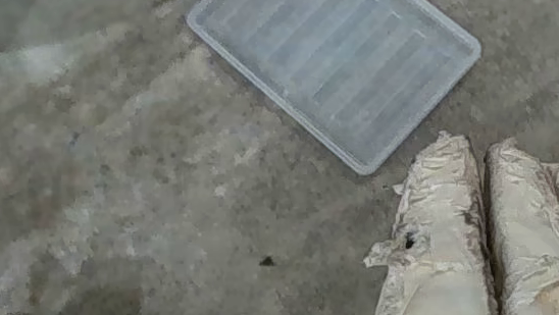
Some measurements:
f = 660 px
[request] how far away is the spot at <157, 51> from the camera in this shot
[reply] 0.755 m
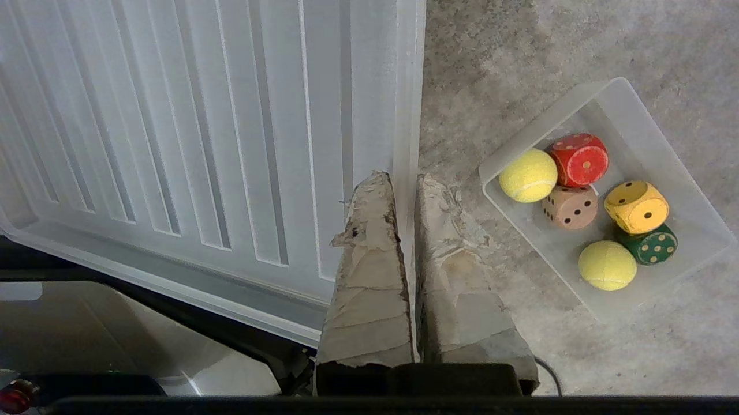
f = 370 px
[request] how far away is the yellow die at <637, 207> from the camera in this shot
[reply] 0.432 m
